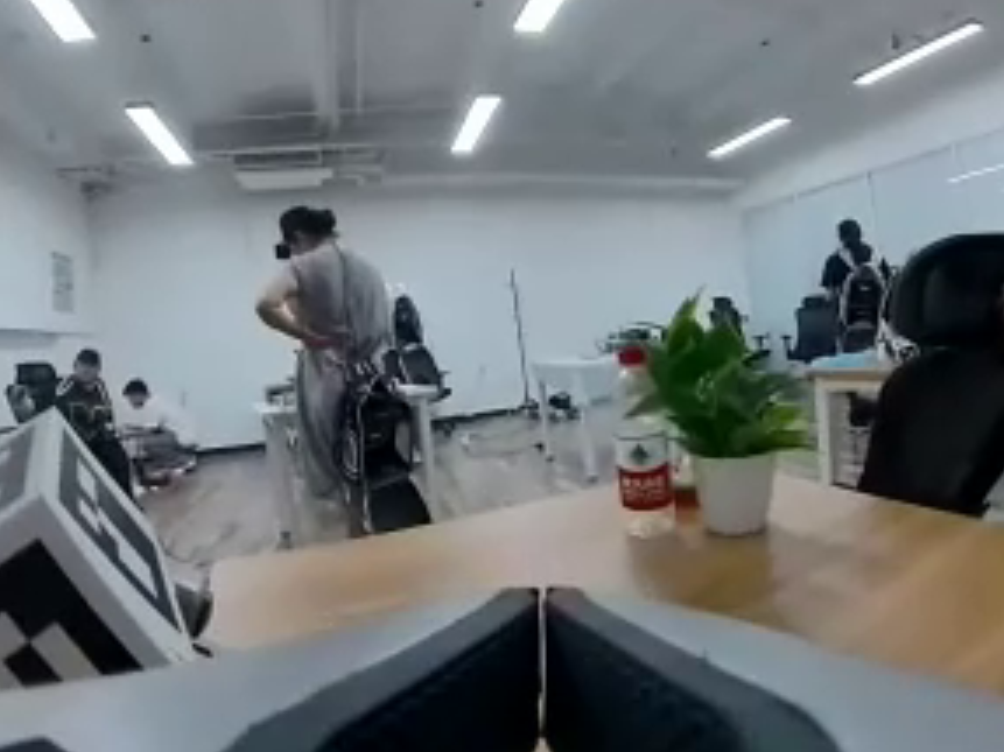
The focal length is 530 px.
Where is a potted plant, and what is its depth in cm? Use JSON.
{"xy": [732, 410], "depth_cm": 55.8}
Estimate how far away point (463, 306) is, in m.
5.933
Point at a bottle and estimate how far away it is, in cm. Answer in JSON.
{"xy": [641, 442], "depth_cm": 59.3}
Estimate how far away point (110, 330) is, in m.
4.725
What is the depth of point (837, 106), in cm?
543.5
